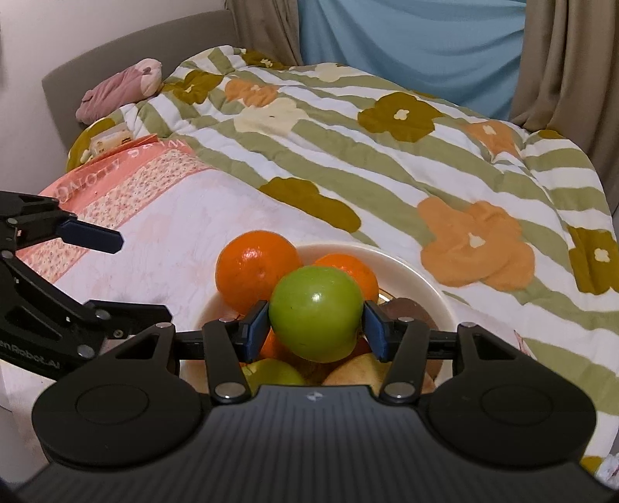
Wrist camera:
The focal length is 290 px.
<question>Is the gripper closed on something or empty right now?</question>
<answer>It's closed around a round piece of fruit.</answer>
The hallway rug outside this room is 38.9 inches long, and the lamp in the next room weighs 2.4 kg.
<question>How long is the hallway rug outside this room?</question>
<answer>The hallway rug is 38.9 inches long.</answer>
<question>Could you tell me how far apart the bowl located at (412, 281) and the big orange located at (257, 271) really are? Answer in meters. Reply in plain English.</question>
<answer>The actual distance between the bowl located at (412, 281) and the big orange located at (257, 271) is close to 0.119 m.</answer>
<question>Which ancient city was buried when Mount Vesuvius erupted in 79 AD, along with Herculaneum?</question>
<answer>Pompeii was buried by that eruption.</answer>
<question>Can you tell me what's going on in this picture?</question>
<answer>A black gripper is holding a round green fruit above a pale bowl of fruit, with a flowery striped bedspread behind it.</answer>
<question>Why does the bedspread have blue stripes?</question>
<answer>The stripes on the bedspread are actually green and white, not blue.</answer>
